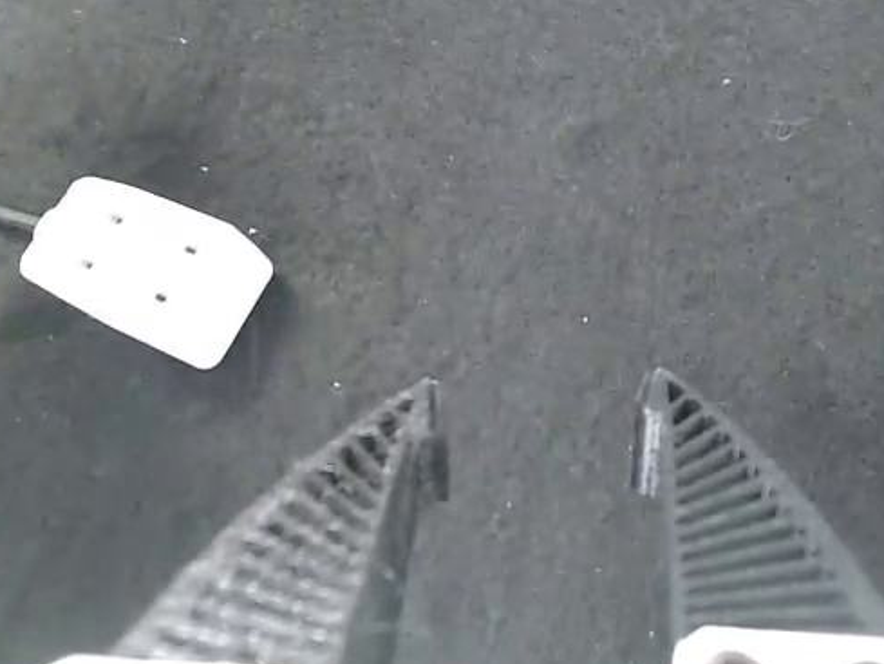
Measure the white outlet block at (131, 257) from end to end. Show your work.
Actual span ≈ 5.3 cm
Edge pixels: (43, 215), (249, 313)
Span in pixels = √((249 − 43)² + (313 − 215)²) = 228 px
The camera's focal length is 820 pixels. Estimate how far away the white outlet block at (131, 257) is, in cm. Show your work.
Distance = focal length × actual span / span in pixels = 820 × 5.3 / 228 = 19.1 cm
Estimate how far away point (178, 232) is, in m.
0.181
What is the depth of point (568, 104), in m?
0.202
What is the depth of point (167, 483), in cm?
18.2
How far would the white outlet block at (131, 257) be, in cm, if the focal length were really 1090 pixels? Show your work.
Distance = focal length × actual span / span in pixels = 1090 × 5.3 / 228 = 25.3 cm
